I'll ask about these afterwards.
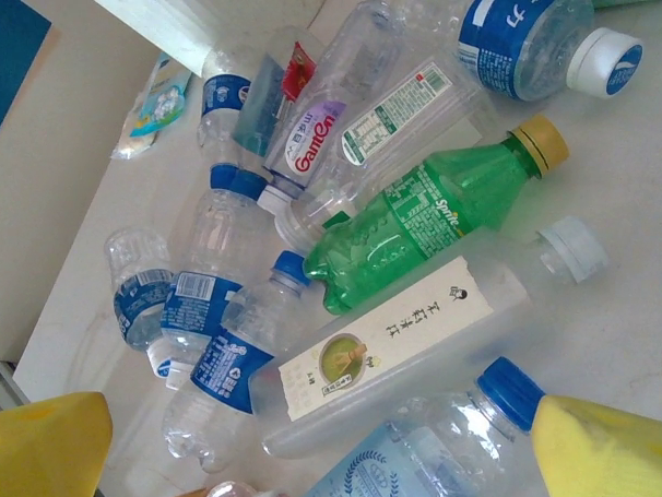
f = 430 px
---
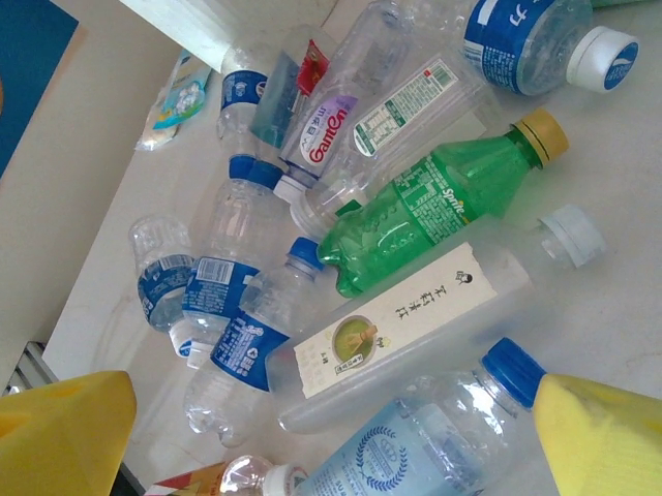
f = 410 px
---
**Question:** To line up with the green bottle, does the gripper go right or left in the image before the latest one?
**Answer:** right

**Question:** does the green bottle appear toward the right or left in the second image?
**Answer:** right

